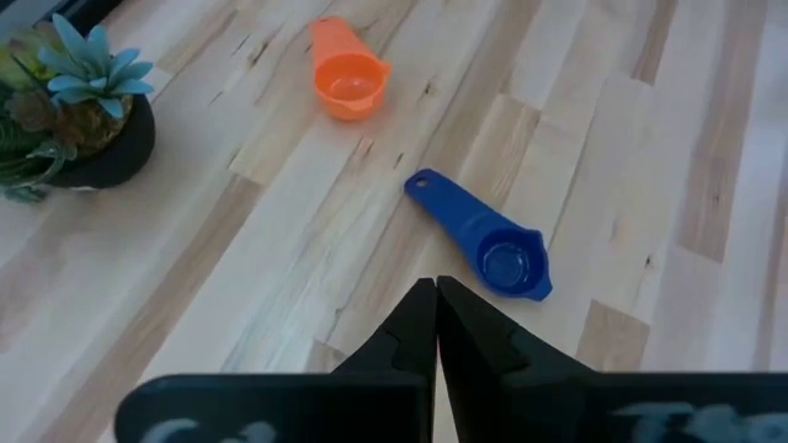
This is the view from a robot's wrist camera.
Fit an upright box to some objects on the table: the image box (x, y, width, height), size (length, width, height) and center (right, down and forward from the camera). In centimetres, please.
orange measuring scoop: [310, 16, 80, 105]; [11.1, 6.1, 2.9]; [-3.9, -13.6, 35.2] cm

